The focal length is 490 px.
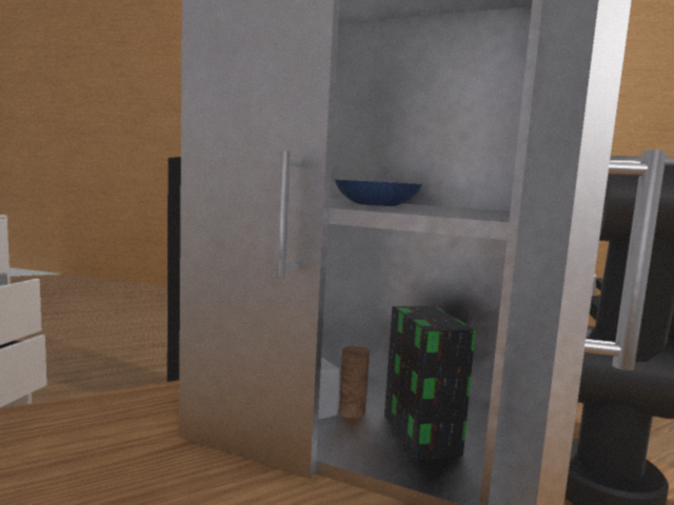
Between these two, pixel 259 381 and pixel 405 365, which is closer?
pixel 259 381

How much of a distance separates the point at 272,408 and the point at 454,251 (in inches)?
13.42

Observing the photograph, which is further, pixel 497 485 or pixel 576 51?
pixel 497 485

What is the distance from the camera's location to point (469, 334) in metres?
0.54

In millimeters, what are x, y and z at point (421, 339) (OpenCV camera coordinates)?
(94, 96, 539)

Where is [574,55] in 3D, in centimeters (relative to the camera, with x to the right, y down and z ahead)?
(13.5, -11.2, 27.6)

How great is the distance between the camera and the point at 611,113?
241 mm

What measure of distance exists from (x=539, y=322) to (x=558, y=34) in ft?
0.63

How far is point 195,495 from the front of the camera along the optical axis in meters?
0.50

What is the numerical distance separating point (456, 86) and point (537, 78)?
299 mm

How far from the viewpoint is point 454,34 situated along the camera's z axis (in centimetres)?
67.2

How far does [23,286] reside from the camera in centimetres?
135.2

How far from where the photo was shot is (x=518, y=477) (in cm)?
33.2

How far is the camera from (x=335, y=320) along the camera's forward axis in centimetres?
79.5

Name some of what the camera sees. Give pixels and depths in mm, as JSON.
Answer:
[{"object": "cylinder", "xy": [354, 381], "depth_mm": 636}, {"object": "box", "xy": [429, 381], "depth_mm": 540}, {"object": "bowl", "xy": [377, 192], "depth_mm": 589}]

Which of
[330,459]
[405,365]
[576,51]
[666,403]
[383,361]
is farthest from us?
[383,361]

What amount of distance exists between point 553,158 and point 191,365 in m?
0.46

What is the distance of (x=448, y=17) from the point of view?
26.50 inches
